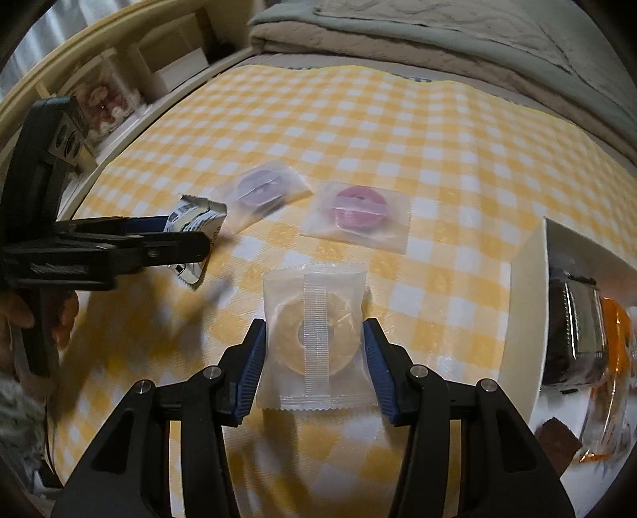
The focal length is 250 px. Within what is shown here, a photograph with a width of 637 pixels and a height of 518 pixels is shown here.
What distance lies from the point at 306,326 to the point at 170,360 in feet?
0.362

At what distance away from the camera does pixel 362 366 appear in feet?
0.369

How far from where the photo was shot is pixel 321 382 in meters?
0.108

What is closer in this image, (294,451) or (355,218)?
(294,451)

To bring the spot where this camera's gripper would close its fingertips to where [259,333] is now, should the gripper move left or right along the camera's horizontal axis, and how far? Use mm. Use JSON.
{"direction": "left", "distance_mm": 24}

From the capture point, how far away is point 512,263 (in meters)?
0.141

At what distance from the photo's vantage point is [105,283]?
0.090 meters

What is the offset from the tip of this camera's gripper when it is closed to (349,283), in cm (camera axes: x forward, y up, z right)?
(0.3, 2.6, 1.8)

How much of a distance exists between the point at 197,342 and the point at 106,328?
11.3 cm

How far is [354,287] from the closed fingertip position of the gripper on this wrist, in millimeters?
31

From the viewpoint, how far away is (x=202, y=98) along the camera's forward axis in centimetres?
34.8

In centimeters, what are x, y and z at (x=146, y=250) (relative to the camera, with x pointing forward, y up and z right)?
(10.3, 0.6, -8.4)

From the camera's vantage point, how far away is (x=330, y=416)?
120 mm

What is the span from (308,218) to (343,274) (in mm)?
73

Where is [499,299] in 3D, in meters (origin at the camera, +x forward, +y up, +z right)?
(0.134, -0.026, 0.129)

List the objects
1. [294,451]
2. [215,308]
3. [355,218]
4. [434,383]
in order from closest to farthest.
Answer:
[434,383]
[294,451]
[215,308]
[355,218]

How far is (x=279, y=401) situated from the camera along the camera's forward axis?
10.7cm

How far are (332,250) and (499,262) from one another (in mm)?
129

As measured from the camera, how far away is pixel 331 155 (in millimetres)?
228

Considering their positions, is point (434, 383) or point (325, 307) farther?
point (325, 307)

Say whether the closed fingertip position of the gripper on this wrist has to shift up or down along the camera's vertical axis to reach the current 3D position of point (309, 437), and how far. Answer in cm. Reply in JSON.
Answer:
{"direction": "down", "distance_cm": 6.3}

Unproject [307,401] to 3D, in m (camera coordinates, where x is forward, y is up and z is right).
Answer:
(0.105, -0.066, -0.003)

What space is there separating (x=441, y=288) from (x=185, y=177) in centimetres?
27.5

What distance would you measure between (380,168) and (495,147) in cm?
14.9

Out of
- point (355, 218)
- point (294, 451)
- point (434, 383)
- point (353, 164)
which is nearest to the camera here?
point (434, 383)

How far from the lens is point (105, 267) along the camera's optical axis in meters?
0.087

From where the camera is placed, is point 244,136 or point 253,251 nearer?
point 253,251
